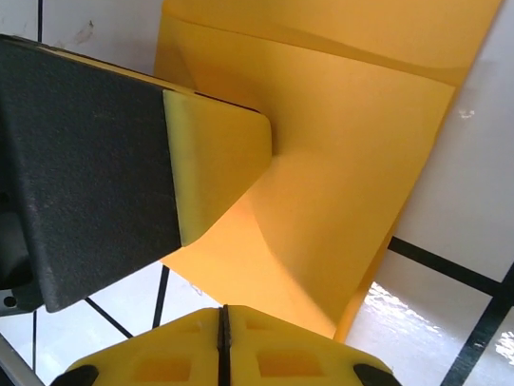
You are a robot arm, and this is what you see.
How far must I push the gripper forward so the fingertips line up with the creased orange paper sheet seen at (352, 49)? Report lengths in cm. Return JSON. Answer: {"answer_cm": 3.3}
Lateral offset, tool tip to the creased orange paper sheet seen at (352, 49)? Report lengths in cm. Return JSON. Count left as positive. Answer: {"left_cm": -3.3}
